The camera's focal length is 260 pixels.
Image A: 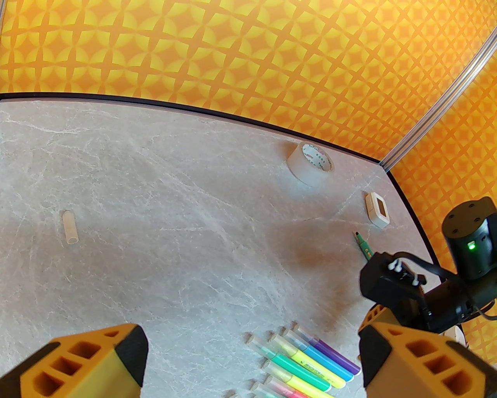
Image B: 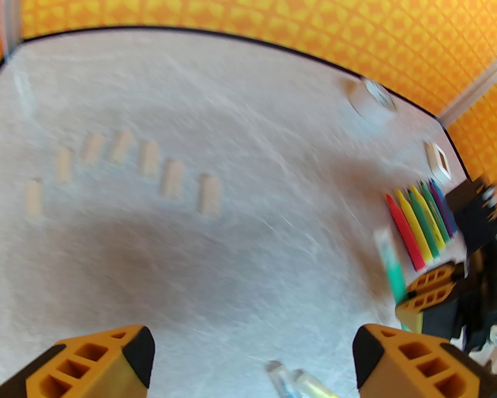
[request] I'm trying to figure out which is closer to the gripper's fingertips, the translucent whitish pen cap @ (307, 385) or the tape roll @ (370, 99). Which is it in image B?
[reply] translucent whitish pen cap
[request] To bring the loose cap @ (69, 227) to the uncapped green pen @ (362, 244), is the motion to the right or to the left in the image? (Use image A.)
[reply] right
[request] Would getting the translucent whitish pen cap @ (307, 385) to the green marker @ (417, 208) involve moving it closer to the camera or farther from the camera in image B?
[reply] farther
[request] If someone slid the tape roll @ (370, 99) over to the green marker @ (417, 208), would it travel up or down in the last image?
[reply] down
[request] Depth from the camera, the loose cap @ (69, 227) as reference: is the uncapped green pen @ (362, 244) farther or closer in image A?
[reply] farther
